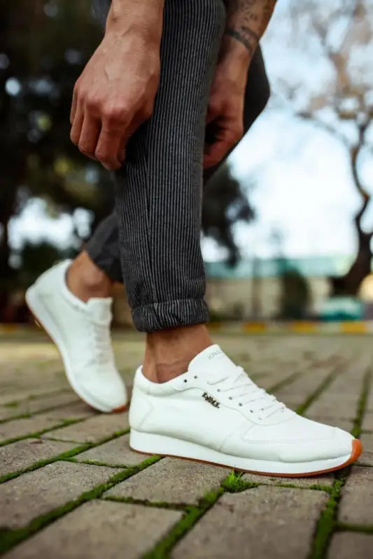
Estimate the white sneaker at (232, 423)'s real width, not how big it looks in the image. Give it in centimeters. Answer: roughly 12.1 centimeters
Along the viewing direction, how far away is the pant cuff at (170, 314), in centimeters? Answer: roughly 108.4 centimeters
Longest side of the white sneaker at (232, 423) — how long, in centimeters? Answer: roughly 29.3 centimeters
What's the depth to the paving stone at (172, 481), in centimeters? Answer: roughly 99.9 centimeters
